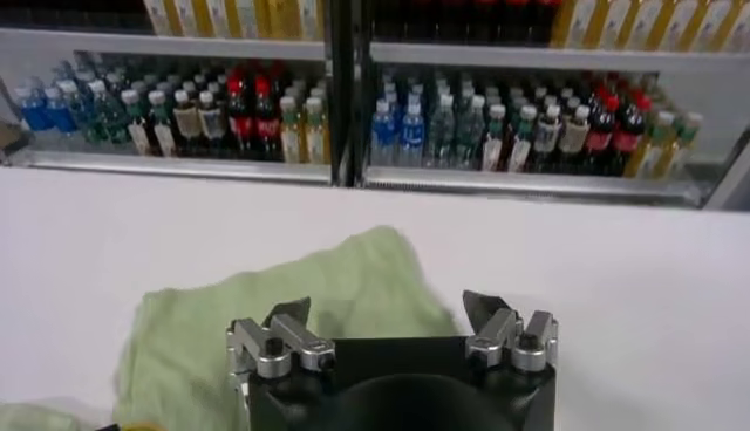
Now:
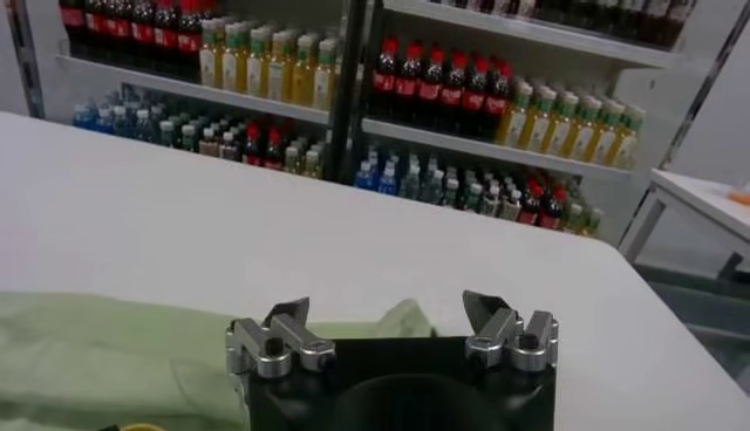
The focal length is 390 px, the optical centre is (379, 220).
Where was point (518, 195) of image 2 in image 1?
[585, 112]
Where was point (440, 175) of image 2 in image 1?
[479, 102]
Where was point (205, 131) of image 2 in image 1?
[177, 96]
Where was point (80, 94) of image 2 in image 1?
[23, 72]
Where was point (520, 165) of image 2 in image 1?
[585, 72]
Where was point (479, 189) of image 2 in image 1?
[533, 113]
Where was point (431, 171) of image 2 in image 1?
[467, 98]
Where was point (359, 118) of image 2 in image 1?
[365, 42]
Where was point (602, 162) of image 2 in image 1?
[707, 47]
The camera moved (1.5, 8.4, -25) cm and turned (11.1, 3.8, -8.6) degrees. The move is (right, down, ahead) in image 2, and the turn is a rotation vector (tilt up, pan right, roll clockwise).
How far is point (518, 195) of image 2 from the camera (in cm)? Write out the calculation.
Match in image 1: (585, 112)
Lens distortion: small
Corrected for the turn = (585, 112) rotated by (-11.1, -3.8, 8.6) degrees = (556, 220)
Disparity in x = 556 - 518 = 38 px
Pixels from centre = 556 - 379 = 177 px
Depth = (focal length * move right - pixels from centre * move ahead) / disparity = (390 * 1.5 - 177 * (-25)) / 38 = (585 - (-4425)) / 38 = 5010 / 38 = 131.8 cm
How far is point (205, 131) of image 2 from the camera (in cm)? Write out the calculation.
Match in image 1: (177, 96)
Lens distortion: small
Corrected for the turn = (177, 96) rotated by (-11.1, -3.8, 8.6) degrees = (169, 142)
Disparity in x = 169 - 205 = -36 px
Pixels from centre = 169 - 379 = -210 px
Depth = (focal length * move right - pixels from centre * move ahead) / disparity = (390 * 1.5 - (-210) * (-25)) / (-36) = (585 - 5250) / (-36) = -4665 / (-36) = 129.6 cm
